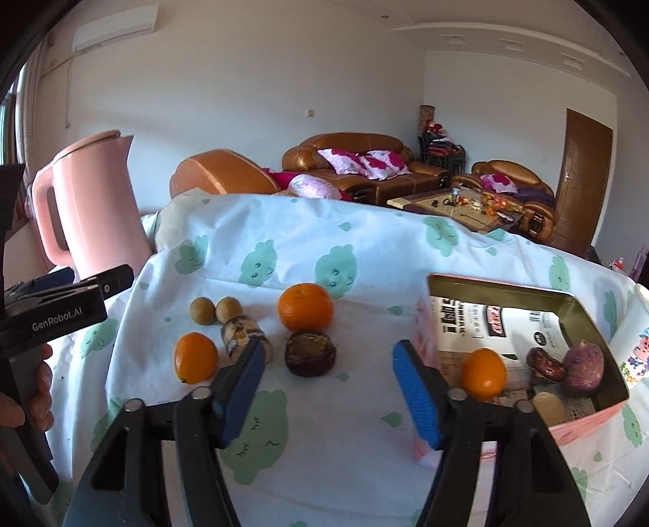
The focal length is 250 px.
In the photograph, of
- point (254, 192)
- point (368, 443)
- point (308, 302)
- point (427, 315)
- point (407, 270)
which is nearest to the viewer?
point (368, 443)

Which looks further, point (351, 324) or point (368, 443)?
point (351, 324)

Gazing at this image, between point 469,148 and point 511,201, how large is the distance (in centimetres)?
159.1

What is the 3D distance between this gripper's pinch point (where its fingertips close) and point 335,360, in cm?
5.7

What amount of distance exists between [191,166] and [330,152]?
1516 millimetres

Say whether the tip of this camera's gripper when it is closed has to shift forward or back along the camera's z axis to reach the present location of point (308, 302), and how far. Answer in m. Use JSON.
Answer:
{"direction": "forward", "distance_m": 0.068}

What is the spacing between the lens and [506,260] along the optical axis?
8.92 inches

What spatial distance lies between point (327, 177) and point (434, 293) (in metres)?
2.017

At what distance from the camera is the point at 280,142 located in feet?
7.672

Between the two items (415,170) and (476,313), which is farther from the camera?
(415,170)

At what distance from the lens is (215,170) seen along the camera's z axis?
105.1cm

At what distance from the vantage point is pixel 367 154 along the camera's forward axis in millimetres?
2669

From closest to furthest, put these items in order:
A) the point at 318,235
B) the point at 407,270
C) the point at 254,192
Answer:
the point at 407,270 → the point at 318,235 → the point at 254,192

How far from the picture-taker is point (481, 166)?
9.777 ft

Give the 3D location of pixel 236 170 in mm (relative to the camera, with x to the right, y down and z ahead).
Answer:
(-446, -530, 1079)

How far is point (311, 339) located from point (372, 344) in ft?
0.182

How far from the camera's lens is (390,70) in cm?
268.8

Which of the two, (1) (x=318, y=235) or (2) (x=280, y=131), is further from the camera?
(2) (x=280, y=131)

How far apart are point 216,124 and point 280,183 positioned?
4.197 ft

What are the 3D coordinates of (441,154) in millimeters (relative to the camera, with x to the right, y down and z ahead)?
(1758, -1937, 3224)

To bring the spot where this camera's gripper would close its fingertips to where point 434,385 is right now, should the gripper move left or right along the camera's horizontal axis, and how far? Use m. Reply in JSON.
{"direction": "right", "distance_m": 0.037}

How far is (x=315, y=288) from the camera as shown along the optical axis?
0.208m

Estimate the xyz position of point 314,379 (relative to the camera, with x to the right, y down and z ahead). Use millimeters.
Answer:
(-9, 74, 172)

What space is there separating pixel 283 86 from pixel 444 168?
265.5 centimetres

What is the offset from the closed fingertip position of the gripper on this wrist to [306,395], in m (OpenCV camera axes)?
(-0.016, 0.045, 0.031)

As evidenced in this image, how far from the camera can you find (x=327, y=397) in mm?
160

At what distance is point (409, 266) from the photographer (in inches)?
9.93
